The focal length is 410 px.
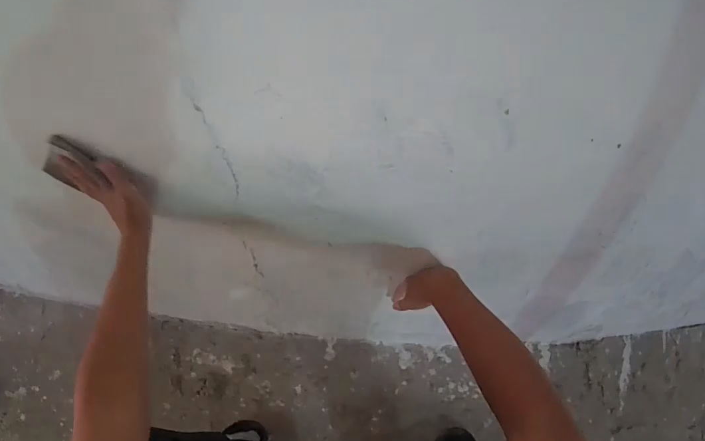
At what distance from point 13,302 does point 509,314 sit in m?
1.317

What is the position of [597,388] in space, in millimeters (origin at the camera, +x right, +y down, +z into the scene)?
(608, 398, 796)

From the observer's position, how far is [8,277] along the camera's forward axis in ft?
2.714

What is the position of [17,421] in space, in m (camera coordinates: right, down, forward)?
(-0.808, 0.536, 0.676)

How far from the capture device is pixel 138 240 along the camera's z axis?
0.424 metres

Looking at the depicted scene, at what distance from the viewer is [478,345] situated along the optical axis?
40.9cm

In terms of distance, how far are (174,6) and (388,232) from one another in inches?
15.11

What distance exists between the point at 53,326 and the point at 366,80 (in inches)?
40.03

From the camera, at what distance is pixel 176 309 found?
0.819 meters

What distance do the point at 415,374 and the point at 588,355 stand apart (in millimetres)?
442

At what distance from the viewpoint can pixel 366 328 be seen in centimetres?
81.4

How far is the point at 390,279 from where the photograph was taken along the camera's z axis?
64.7cm

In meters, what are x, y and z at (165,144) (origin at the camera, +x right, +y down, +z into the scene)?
(-0.216, -0.089, 0.436)

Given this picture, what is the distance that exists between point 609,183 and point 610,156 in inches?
1.94

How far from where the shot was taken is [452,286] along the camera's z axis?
1.664ft

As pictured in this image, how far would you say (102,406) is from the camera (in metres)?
0.280

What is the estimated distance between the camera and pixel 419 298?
55.2 centimetres
